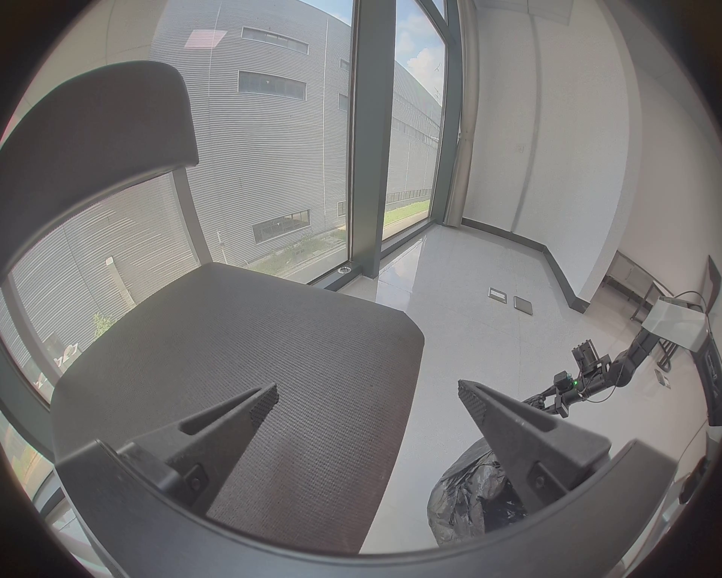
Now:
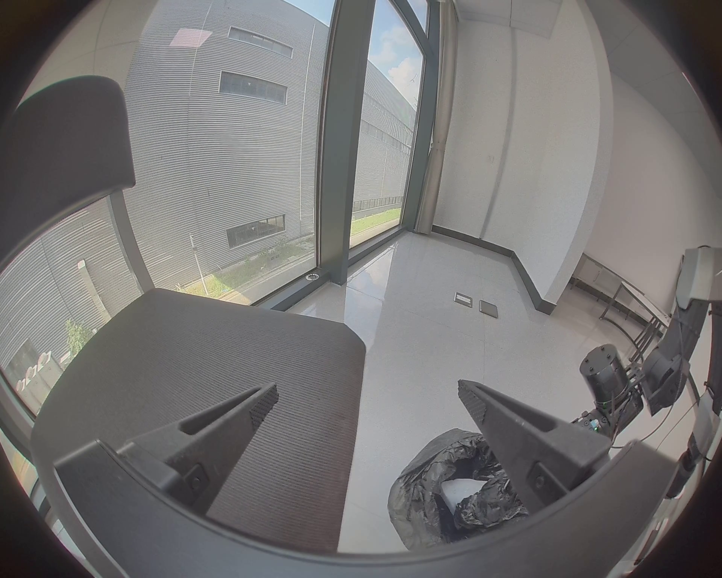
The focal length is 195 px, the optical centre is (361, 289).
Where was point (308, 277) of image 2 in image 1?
[340, 270]
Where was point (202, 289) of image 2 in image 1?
hidden
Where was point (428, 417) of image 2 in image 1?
[465, 416]
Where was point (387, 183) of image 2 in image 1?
[416, 174]
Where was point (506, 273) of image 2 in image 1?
[539, 269]
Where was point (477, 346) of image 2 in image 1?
[513, 344]
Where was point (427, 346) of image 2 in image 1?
[463, 343]
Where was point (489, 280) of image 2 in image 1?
[522, 275]
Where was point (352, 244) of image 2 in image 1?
[384, 236]
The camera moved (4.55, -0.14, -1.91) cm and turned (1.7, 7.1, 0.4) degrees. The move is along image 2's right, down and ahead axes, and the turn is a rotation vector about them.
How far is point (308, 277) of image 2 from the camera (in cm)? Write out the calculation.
In image 1: (340, 270)
Lens distortion: small
Without the rotation = (340, 270) rotated by (-1.7, -7.1, -0.4) degrees = (315, 276)
Parallax in x = 315 - 308 = 7 px, too small to triangulate
Depth by eye ≈ 100.4 cm
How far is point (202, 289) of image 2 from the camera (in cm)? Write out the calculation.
In image 1: hidden, so can't triangulate
Depth by eye ≈ 55.6 cm
